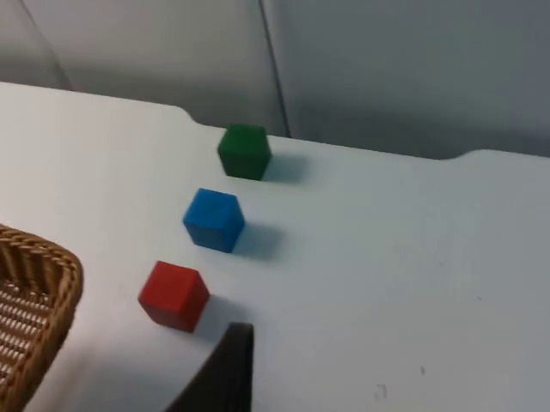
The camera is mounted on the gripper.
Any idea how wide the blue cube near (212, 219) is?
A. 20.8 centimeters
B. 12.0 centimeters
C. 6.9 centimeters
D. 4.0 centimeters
C

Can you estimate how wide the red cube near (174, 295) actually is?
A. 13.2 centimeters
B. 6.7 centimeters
B

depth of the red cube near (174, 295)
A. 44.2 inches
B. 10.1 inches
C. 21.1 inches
C

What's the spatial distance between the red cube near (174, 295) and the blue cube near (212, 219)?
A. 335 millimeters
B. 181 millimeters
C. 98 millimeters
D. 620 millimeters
C

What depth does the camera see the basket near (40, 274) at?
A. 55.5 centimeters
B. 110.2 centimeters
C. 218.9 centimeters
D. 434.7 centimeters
A

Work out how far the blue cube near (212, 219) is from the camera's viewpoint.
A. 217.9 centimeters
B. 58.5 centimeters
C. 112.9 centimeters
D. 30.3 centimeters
B

